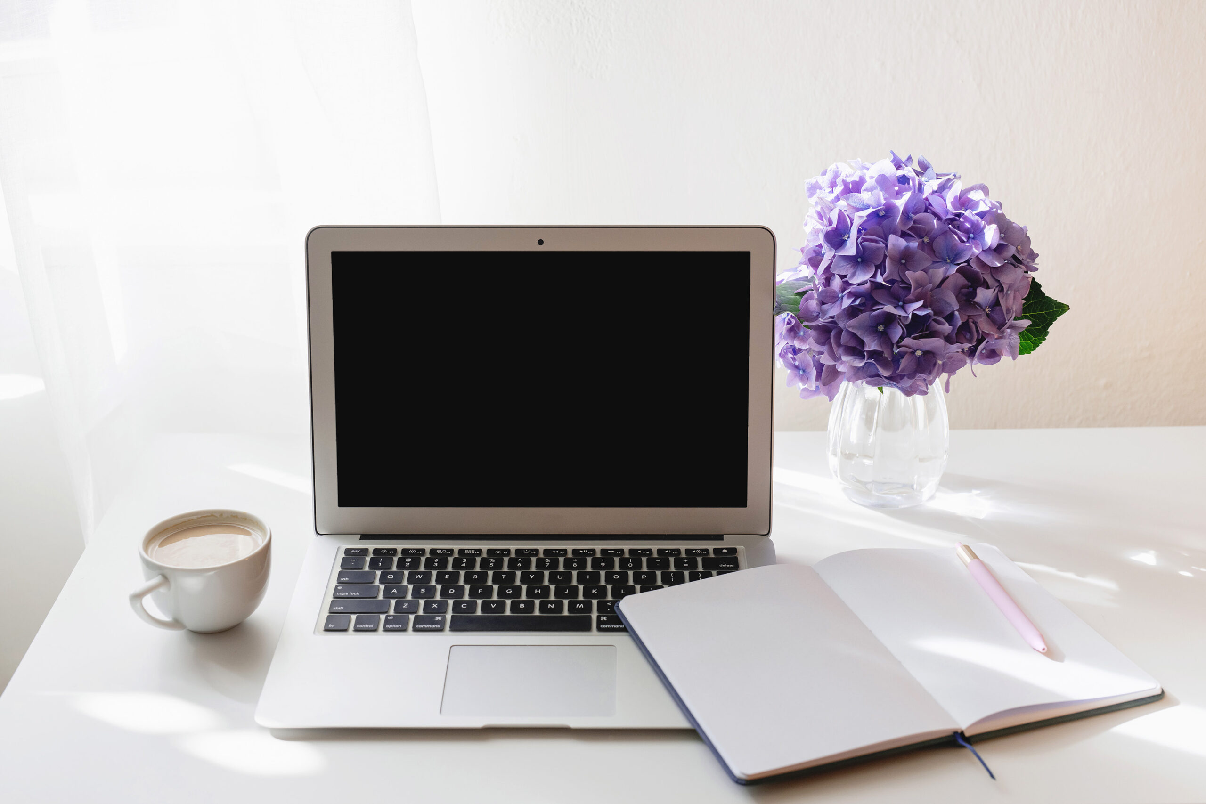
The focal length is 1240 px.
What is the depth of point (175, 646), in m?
0.77
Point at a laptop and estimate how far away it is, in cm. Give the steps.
Pixel: (520, 466)
Endpoints: (346, 726), (679, 227)
Apparent size = √((679 - 346)² + (726 - 227)²) = 600 px
Physical size ≈ 41.6 cm
Depth = focal length × physical size / apparent size = 1240 × 41.6 / 600 = 86.0 cm
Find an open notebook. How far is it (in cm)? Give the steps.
Pixel: (867, 656)
Endpoints: (640, 646), (1157, 685)
Apparent size = √((1157 - 640)² + (685 - 646)²) = 518 px
Physical size ≈ 30.6 cm
Depth = focal length × physical size / apparent size = 1240 × 30.6 / 518 = 73.3 cm
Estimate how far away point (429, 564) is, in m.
0.83
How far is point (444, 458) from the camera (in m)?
0.87
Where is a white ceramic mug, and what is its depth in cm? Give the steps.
Pixel: (204, 582)
Endpoints: (134, 609), (270, 548)
Apparent size = √((270 - 134)² + (609 - 548)²) = 149 px
Physical size ≈ 9.1 cm
Depth = focal length × physical size / apparent size = 1240 × 9.1 / 149 = 75.7 cm
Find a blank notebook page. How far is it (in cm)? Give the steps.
Pixel: (977, 634)
Endpoints: (815, 567), (1155, 692)
Apparent size = √((1155 - 815)² + (692 - 567)²) = 362 px
Physical size ≈ 22.1 cm
Depth = focal length × physical size / apparent size = 1240 × 22.1 / 362 = 75.7 cm
